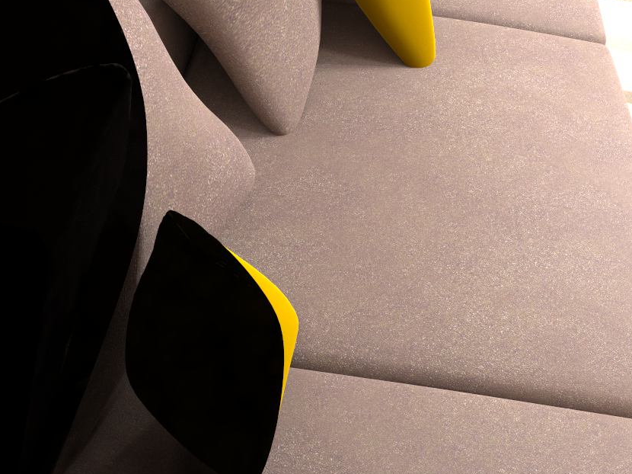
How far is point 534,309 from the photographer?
43.7 inches

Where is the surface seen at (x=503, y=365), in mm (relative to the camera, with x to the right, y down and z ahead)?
(291, 199, 1050)

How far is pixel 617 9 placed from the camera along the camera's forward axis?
2.80 meters

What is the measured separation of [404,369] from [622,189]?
61cm

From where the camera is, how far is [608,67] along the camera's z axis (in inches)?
62.4

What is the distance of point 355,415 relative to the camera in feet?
3.17

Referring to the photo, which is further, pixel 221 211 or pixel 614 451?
pixel 221 211

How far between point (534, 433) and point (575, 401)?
0.36ft

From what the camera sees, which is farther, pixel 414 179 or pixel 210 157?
pixel 414 179

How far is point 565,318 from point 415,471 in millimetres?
383

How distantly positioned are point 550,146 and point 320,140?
18.0 inches

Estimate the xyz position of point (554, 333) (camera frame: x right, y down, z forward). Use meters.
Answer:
(0.38, 0.15, 1.09)

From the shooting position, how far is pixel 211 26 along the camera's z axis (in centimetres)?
116

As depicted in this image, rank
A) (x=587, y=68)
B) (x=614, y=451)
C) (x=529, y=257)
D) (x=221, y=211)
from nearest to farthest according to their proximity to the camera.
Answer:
(x=614, y=451) < (x=221, y=211) < (x=529, y=257) < (x=587, y=68)

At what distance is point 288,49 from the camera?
1266 mm

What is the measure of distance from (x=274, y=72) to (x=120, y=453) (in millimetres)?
715

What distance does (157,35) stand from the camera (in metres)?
1.00

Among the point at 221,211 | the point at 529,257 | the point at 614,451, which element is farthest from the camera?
the point at 529,257

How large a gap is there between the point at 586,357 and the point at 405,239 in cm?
34

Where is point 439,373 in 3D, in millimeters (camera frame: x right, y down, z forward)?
(190, 209, 1038)

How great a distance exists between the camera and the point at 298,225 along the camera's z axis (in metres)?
1.17

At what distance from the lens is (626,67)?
254cm

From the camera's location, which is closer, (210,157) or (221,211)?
(210,157)
